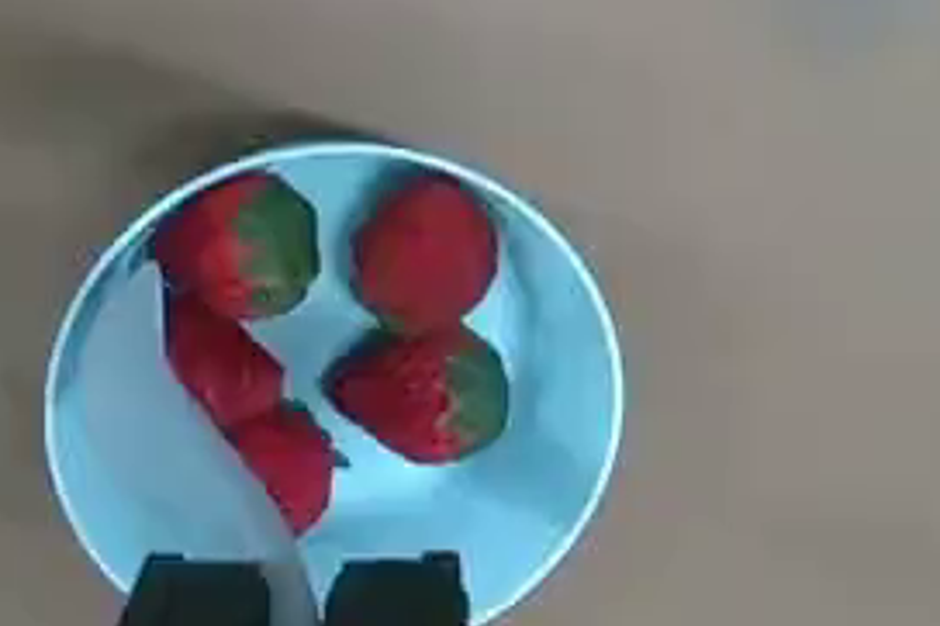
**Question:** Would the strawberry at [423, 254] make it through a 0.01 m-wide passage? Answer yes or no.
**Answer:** No

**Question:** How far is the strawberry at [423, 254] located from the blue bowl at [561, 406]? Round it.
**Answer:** Approx. 2 in

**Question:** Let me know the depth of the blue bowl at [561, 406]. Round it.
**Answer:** Approx. 12 in

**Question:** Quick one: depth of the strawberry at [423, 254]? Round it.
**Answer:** Approx. 11 in

